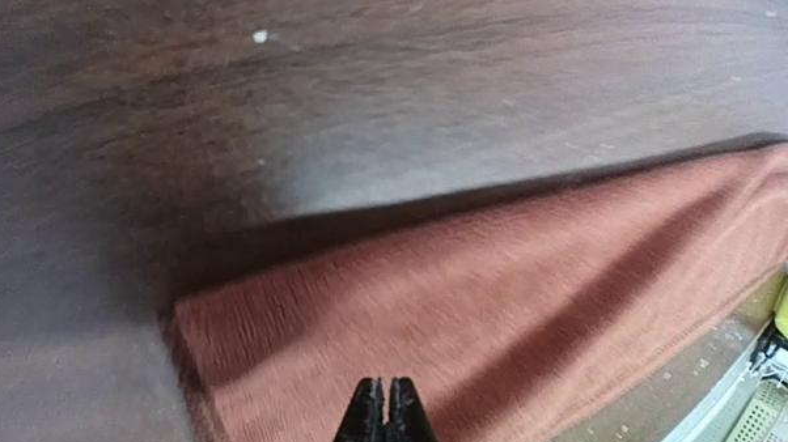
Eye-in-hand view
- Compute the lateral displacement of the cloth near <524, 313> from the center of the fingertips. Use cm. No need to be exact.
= 5 right
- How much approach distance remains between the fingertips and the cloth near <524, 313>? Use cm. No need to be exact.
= 5
